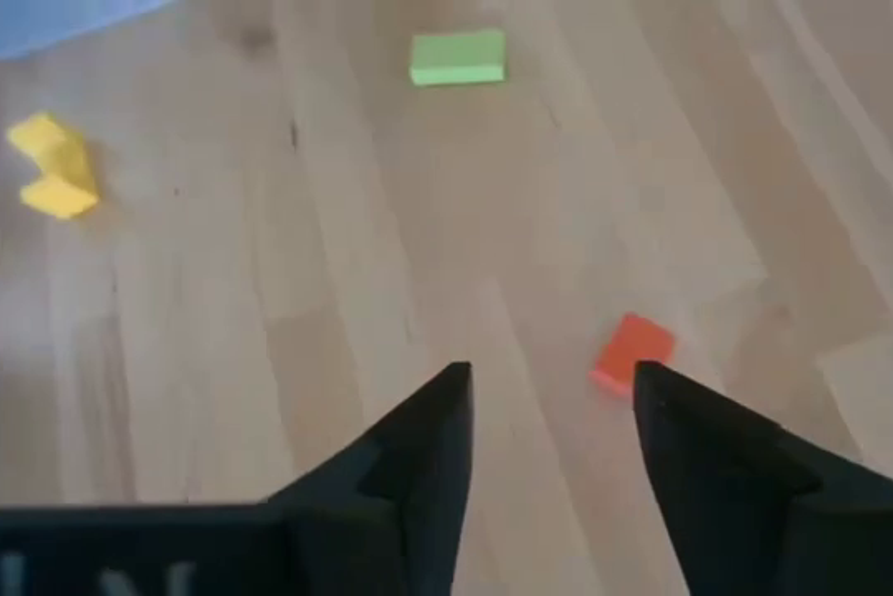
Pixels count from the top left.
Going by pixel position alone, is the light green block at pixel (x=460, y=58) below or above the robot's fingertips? above
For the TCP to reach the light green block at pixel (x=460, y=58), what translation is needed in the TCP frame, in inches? 1.6 to the left; 3.1 up; 10.9 forward
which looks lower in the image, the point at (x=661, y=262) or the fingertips the fingertips
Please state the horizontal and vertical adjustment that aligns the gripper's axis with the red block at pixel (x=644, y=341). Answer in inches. 2.4 to the right; 2.5 down
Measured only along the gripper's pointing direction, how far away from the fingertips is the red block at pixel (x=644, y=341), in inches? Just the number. 6.2
